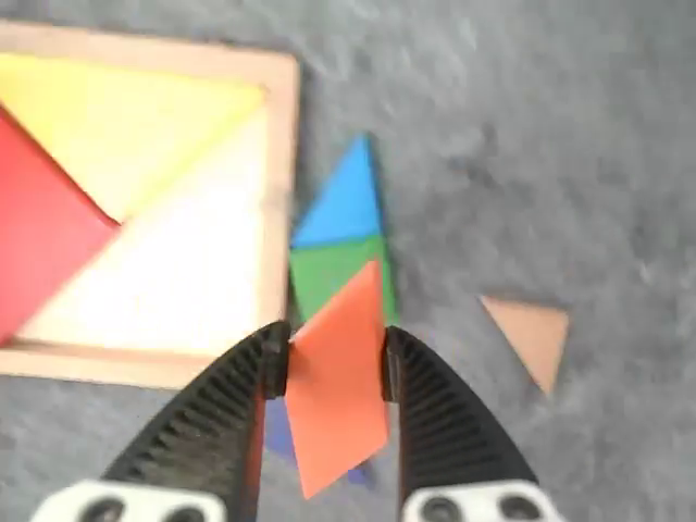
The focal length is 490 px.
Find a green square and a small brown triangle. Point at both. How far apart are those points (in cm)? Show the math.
Green square: pixel (326, 276), depth ≈ 17.5 cm
Small brown triangle: pixel (533, 336), depth ≈ 18.8 cm
Offset in the image plane ≈ 8.1 cm
Depth offset = 18.8 − 17.5 = 1.3 cm
Distance = √(offset in the image plane² + depth offset²) = √(8.1² + 1.3²) = 8.2 cm
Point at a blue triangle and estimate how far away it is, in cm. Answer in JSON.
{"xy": [342, 201], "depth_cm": 17.0}
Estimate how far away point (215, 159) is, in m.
0.167
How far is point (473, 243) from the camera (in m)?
0.182
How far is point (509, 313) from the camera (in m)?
0.186
